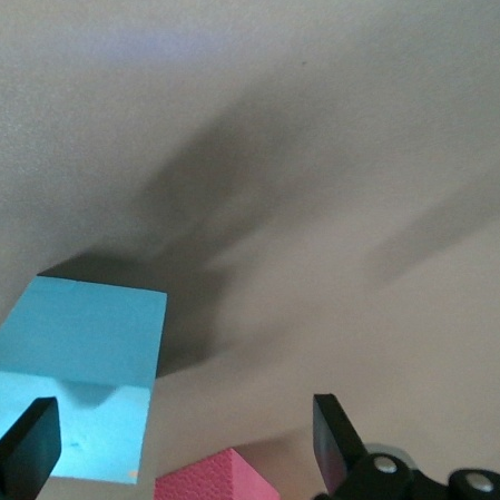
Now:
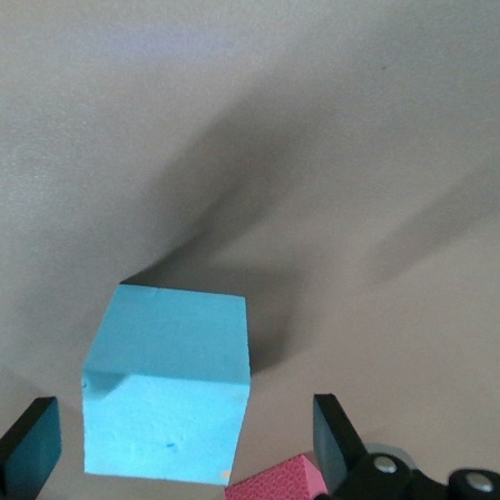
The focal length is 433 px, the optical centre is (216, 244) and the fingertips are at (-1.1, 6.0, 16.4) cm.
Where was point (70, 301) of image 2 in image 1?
out of view
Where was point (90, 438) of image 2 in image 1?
out of view
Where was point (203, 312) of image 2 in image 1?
[119, 308]
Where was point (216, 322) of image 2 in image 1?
[130, 320]
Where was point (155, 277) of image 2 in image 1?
[78, 269]
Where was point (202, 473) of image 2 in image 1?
[108, 472]
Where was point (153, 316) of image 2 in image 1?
[64, 312]
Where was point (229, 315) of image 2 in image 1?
[146, 313]
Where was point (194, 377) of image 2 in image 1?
[94, 378]
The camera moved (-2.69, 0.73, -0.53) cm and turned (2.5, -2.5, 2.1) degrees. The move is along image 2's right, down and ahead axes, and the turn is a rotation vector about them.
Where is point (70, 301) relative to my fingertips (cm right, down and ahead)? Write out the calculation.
Same point in image 1: out of view, so can't triangulate
Estimated depth ≈ 21.2 cm
Right of the camera = (x − centre x) × depth / focal length = (70 − 216) × 21.2 / 433 = -7.1 cm
Down from the camera = (y − centre y) × depth / focal length = (301 − 244) × 21.2 / 433 = 2.8 cm
From the fingertips = (right, down, depth) − fingertips = (-7.1, 2.8, 21.2) − (-1.1, 6.0, 16.4) = (-6.0, -3.2, 4.8) cm
If I closed now, would that point be between the fingertips? no
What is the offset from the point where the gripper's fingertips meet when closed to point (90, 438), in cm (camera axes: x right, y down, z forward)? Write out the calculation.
Same point in image 1: out of view, so can't triangulate
Estimated depth ≈ 16.9 cm
Right of the camera = (x − centre x) × depth / focal length = (90 − 216) × 16.9 / 433 = -4.9 cm
Down from the camera = (y − centre y) × depth / focal length = (438 − 244) × 16.9 / 433 = 7.6 cm
From the fingertips = (right, down, depth) − fingertips = (-4.9, 7.6, 16.9) − (-1.1, 6.0, 16.4) = (-3.8, 1.6, 0.5) cm
If I closed now, would that point be between the fingertips? maybe
